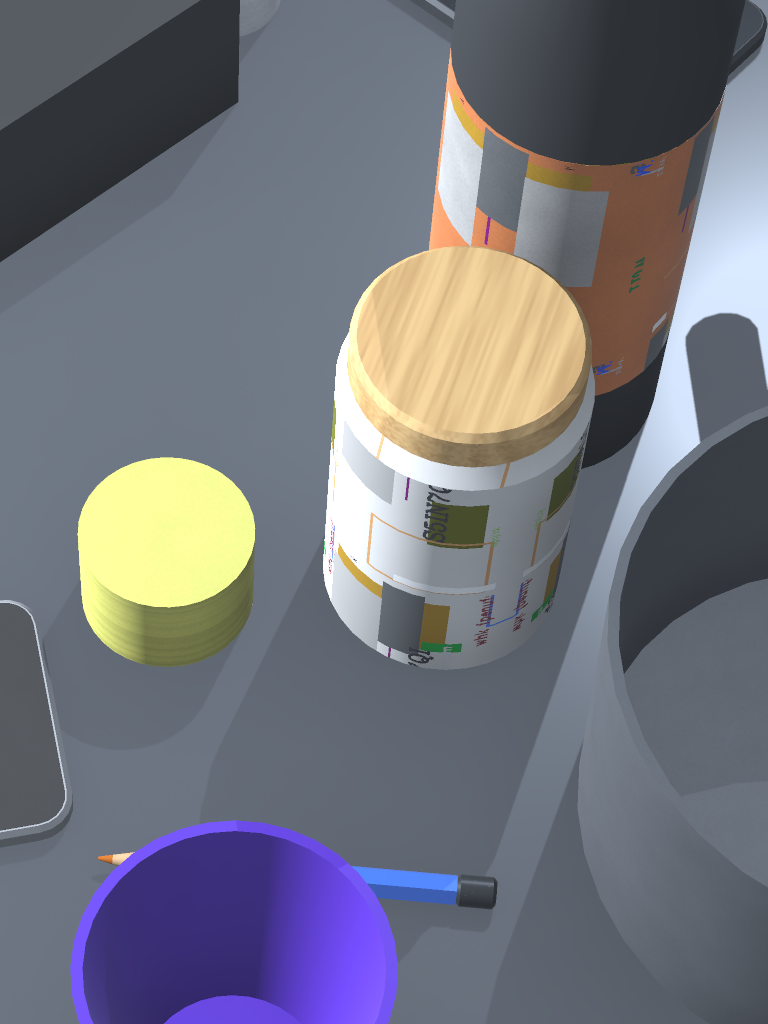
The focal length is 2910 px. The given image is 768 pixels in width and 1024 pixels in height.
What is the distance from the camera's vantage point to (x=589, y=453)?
89.8 centimetres

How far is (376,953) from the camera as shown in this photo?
733 mm

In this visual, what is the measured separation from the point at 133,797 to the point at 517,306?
18.2cm

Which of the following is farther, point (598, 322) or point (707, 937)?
point (598, 322)

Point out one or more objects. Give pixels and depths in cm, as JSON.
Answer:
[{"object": "jar", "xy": [455, 455], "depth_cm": 76.6}]

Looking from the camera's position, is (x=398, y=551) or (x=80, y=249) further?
(x=80, y=249)

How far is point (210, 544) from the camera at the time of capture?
841mm

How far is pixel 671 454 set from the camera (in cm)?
90.8

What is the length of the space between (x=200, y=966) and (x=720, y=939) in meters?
0.14

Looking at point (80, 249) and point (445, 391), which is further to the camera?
point (80, 249)

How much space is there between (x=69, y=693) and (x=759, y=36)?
34.0 centimetres

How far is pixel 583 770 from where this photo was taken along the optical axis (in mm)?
824

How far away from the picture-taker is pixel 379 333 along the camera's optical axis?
0.78 m

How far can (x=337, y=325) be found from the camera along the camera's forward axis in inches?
36.55

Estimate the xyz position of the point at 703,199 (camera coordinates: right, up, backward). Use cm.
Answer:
(10.6, 10.4, -96.4)

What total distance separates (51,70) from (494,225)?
0.556 feet

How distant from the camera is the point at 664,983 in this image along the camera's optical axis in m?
0.81

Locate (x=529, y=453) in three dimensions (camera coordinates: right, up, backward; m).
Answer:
(0.039, 0.016, -0.772)
